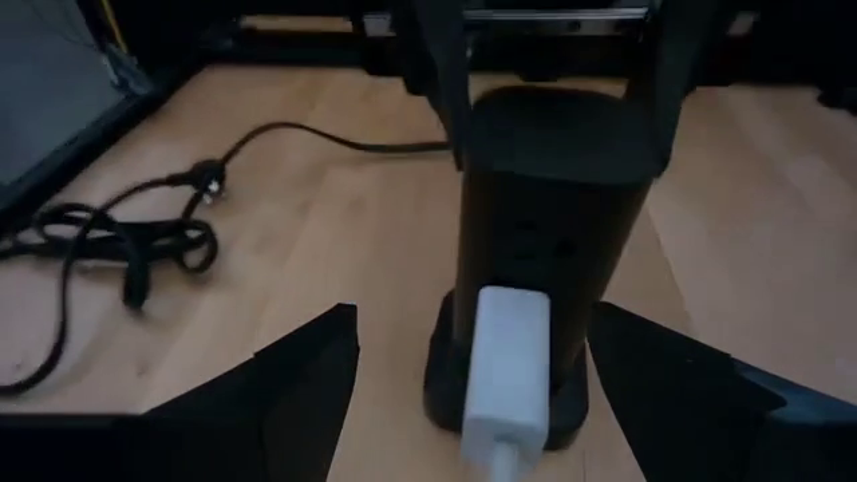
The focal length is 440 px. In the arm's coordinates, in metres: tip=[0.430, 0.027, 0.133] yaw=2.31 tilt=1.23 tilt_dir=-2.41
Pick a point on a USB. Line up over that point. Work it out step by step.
USB: at (505, 379)
Spot straight below the gripper: (466, 369)
Offset right in the image: about 0.010 m
Offset up in the image: about -0.004 m
Image right, in the arm's axes = (cos(yaw), sin(yaw)) = (cos(2.31), sin(2.31)) = (-0.674, 0.739)
Image up, in the arm's axes = (-sin(yaw), cos(yaw)) = (-0.739, -0.674)
Move = offset right * image right + offset up * image up = 0.010 * (-0.674, 0.739) + (-0.004) * (-0.739, -0.674) = (-0.004, 0.010) m
Goal = tip + move = (0.430, 0.027) + (-0.004, 0.010) = (0.426, 0.037) m
Distance to move = sqrt((-0.004)^2 + 0.010^2) = 0.011 m
Lined up already (within 0.02 m)? 0.011 < 0.02, so yes
